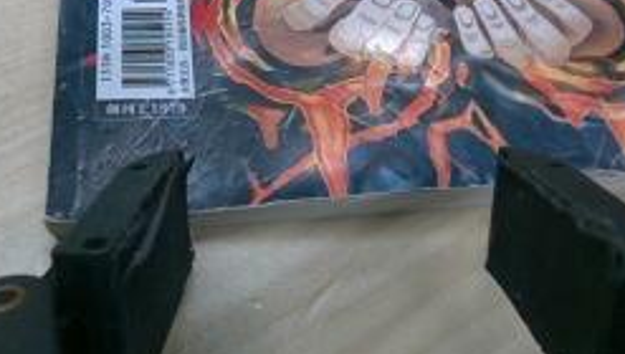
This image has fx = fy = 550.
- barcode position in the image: [142, 34]
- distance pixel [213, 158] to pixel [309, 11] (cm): 4.2
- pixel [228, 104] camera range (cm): 10.7
